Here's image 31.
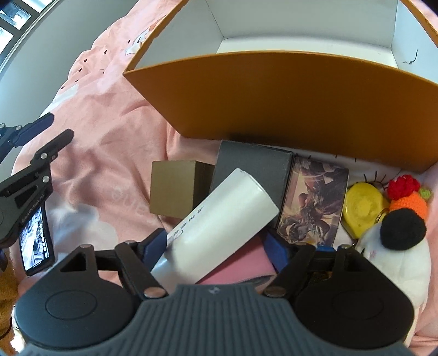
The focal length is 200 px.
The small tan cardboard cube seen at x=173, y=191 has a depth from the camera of 20 cm.
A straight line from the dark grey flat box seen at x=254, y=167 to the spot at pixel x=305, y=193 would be 5 cm long.
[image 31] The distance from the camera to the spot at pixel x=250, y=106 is 15 cm.
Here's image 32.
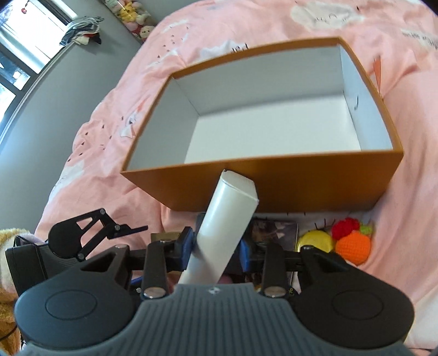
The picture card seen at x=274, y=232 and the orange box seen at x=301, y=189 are 8 cm apart.
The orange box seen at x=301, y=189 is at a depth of 19 cm.
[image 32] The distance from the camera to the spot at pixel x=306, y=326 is 4 cm.
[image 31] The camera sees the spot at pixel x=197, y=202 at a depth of 19 cm.
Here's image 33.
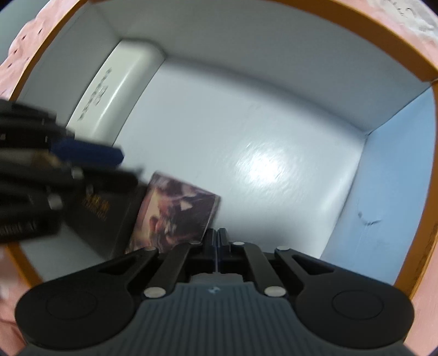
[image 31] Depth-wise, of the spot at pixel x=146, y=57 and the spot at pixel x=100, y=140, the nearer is the spot at pixel x=146, y=57.
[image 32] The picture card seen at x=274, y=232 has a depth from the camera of 24 cm.
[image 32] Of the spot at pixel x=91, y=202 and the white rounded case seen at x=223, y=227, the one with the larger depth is the spot at pixel x=91, y=202.
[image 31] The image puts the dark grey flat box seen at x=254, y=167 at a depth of 19 cm.
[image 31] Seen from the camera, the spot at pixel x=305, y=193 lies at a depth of 18 cm.
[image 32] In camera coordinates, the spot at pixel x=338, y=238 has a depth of 19 cm.
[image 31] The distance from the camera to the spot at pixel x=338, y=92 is 10 cm.
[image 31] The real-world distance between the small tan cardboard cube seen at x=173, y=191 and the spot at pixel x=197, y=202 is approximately 3 cm.
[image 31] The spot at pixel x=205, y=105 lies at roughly 17 cm from the camera.
